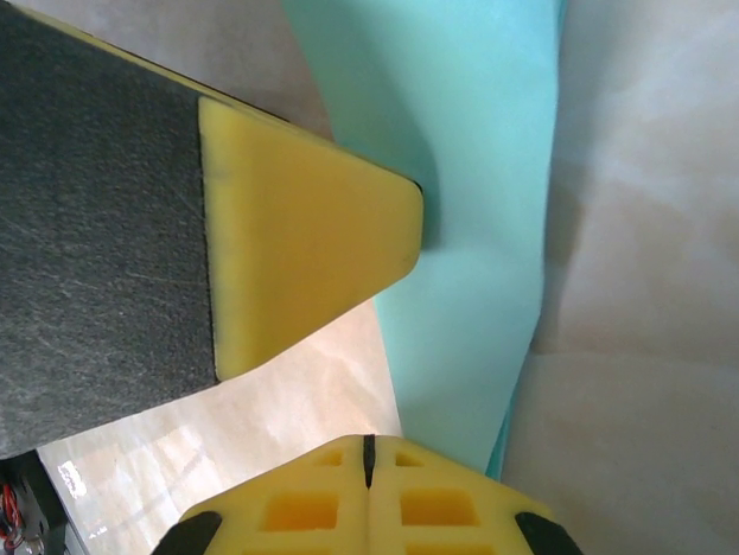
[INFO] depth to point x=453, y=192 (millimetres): 83
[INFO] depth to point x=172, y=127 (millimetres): 52
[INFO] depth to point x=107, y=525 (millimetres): 234
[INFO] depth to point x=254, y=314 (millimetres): 59
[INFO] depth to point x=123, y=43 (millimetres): 148
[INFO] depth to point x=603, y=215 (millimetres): 68
